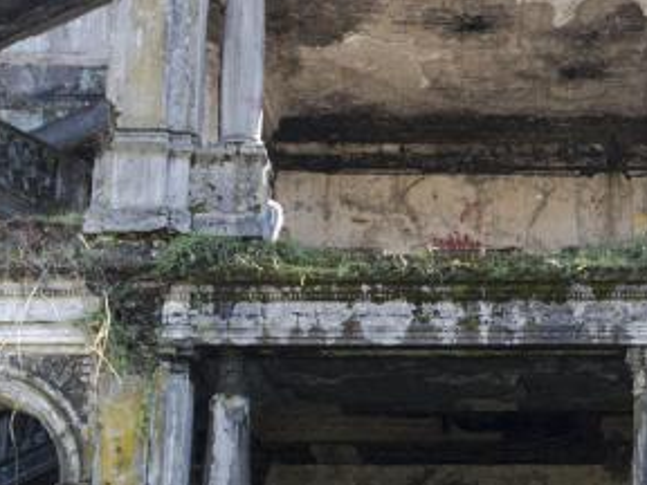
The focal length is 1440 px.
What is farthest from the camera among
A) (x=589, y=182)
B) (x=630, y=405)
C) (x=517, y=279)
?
(x=589, y=182)

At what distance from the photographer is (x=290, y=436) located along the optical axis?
1691 centimetres

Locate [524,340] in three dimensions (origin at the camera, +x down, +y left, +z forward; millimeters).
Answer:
(858, -1773, 12607)

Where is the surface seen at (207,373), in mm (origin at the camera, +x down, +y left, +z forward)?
(1225, 1062, 13540)

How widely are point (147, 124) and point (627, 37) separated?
6061 millimetres

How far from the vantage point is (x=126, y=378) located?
13103mm

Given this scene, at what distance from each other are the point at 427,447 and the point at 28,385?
5606 mm

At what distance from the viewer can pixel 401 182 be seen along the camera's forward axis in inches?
733

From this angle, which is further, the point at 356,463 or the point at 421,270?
the point at 356,463

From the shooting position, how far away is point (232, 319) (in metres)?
13.0

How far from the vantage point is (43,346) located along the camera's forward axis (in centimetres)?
1339

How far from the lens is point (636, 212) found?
18.1m

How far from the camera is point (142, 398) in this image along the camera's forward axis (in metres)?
13.0

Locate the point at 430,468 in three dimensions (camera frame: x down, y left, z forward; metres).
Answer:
(2.74, -1.29, 17.34)

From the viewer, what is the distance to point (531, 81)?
17766mm

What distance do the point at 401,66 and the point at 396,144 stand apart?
1.36 metres

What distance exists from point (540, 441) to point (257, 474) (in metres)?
3.42

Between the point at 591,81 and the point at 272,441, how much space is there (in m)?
5.85

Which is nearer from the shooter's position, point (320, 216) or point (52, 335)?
point (52, 335)

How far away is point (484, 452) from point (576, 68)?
188 inches

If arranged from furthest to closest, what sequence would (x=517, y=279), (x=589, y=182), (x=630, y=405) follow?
(x=589, y=182), (x=630, y=405), (x=517, y=279)

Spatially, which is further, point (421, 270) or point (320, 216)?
point (320, 216)

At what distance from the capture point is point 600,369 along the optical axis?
13.6 m
